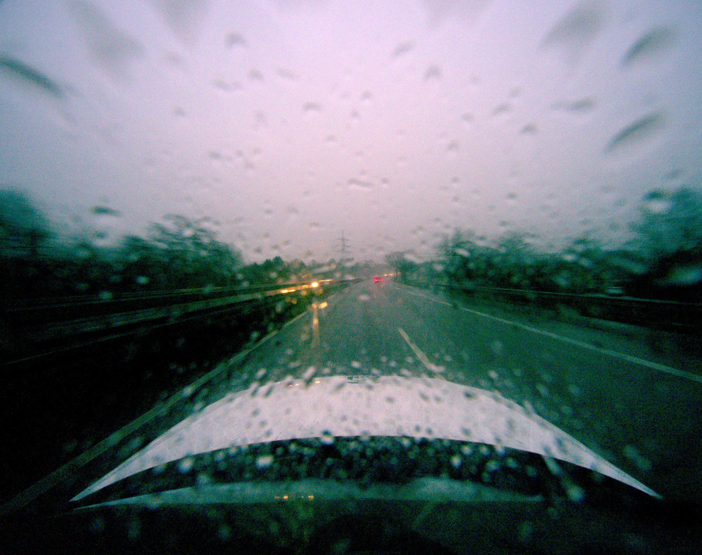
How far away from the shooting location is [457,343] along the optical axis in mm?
6050

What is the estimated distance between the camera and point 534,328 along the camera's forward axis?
7.62 meters

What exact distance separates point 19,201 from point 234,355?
1086 inches

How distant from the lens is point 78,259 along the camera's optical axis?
19.7 metres

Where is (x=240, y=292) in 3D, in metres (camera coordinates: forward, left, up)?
(8.24, 3.62, -0.51)

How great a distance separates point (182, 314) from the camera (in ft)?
21.0

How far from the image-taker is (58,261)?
18220 millimetres

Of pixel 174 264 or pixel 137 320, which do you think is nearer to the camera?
pixel 137 320

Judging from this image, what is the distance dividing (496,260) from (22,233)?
3906cm

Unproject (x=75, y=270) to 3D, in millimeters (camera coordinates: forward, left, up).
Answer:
(19573, 20890, 408)

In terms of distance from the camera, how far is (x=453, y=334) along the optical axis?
6.84 m

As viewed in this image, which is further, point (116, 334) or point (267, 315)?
point (267, 315)

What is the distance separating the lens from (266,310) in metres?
12.9

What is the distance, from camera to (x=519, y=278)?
2606 centimetres

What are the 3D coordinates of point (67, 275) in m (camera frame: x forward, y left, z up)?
(18.80, 20.68, 0.04)

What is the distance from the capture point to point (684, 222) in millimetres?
10403

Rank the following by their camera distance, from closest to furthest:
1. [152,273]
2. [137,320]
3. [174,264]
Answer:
[137,320], [152,273], [174,264]

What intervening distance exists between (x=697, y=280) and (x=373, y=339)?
13835 mm

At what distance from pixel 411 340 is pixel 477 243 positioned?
26811mm

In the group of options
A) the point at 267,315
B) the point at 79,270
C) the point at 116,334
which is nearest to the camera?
the point at 116,334

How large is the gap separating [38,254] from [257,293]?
19.3 m

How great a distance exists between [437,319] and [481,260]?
24.2 metres

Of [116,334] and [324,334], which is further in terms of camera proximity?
[324,334]
